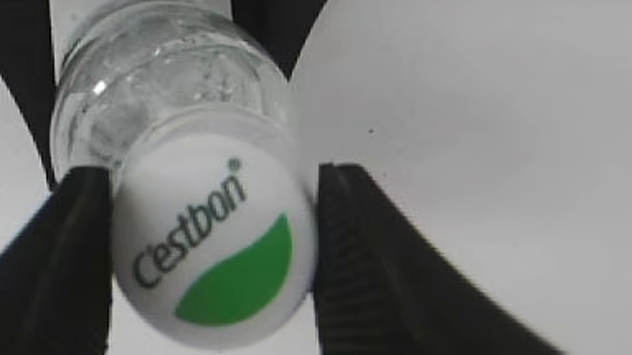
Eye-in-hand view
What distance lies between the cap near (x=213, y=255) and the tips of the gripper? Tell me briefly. 6mm, roughly.
